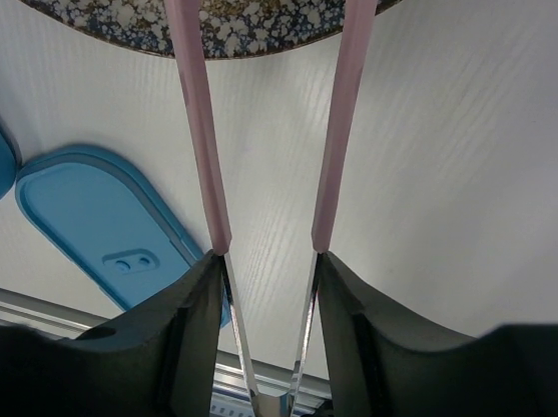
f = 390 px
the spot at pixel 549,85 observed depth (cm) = 16.9
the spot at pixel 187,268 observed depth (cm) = 28.1
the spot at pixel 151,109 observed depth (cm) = 20.8
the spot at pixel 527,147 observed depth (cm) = 18.9
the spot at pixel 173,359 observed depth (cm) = 7.4
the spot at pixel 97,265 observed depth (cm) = 30.0
